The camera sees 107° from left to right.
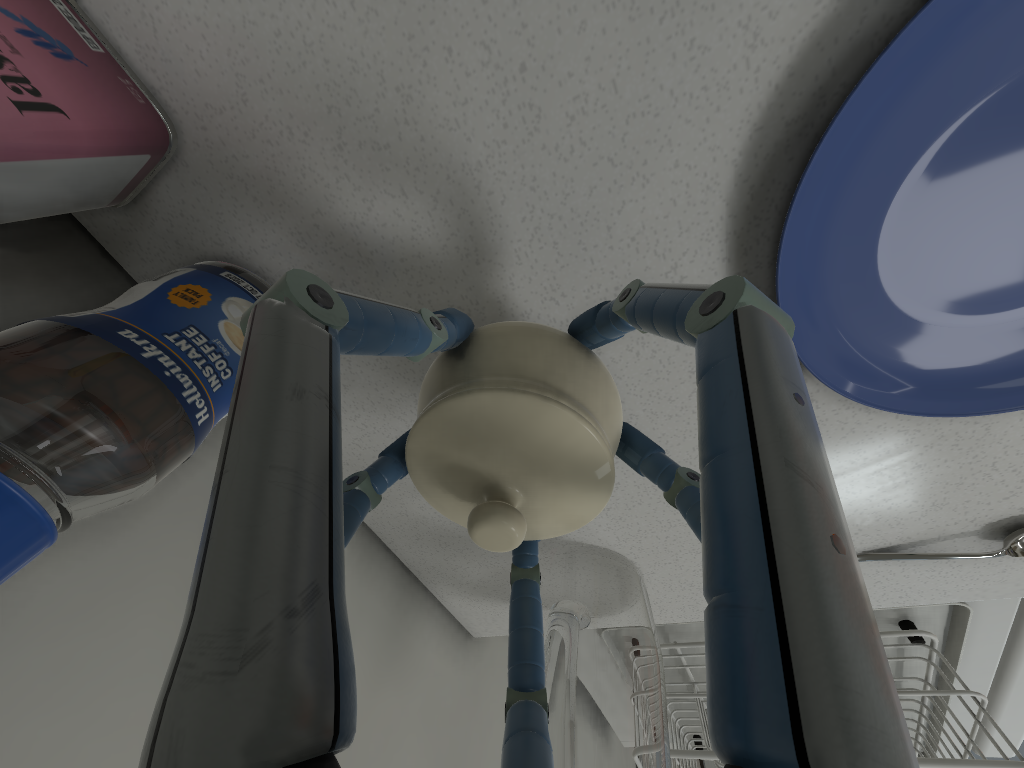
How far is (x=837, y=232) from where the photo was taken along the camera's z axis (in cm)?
16.7

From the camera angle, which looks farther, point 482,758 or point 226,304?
point 482,758

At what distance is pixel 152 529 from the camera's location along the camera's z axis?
0.711 ft

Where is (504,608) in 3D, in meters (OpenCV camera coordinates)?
(-0.008, 0.237, 0.403)

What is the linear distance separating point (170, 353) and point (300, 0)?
0.516ft

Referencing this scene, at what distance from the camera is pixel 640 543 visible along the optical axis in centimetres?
31.5

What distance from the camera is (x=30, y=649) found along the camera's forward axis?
16.8 centimetres

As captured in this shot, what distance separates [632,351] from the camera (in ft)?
0.73

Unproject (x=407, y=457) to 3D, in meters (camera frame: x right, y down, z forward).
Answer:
(-0.039, 0.027, 0.142)

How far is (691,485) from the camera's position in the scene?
0.14 metres

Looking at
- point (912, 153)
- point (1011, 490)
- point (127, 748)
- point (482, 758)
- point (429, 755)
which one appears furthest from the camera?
point (482, 758)

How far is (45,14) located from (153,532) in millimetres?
243

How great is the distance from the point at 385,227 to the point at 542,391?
14.0 centimetres

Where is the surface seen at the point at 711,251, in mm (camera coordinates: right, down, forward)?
(98, -65, 187)

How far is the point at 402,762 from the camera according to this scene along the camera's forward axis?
12.59 inches

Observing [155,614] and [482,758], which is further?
[482,758]

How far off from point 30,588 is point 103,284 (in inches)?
6.47

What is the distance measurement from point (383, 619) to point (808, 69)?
0.45 meters

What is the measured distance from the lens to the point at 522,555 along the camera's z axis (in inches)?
6.73

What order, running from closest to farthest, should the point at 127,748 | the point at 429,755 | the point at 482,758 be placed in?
the point at 127,748 < the point at 429,755 < the point at 482,758

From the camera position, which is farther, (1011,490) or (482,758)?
(482,758)

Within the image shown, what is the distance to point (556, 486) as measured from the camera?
5.15 inches

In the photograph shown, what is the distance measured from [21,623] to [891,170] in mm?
416
